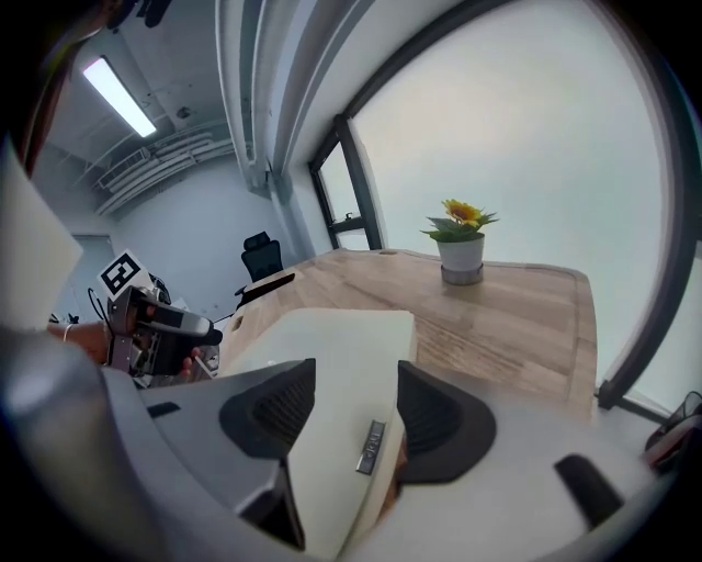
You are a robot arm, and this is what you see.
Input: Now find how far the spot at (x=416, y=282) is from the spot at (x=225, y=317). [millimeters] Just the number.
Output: 3399
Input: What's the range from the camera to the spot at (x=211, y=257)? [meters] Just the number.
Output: 2.310
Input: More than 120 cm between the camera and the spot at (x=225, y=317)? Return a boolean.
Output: true
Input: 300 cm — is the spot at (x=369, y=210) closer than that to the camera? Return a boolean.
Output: true
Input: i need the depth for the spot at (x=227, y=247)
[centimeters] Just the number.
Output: 241.3
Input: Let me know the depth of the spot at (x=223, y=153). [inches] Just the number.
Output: 72.9
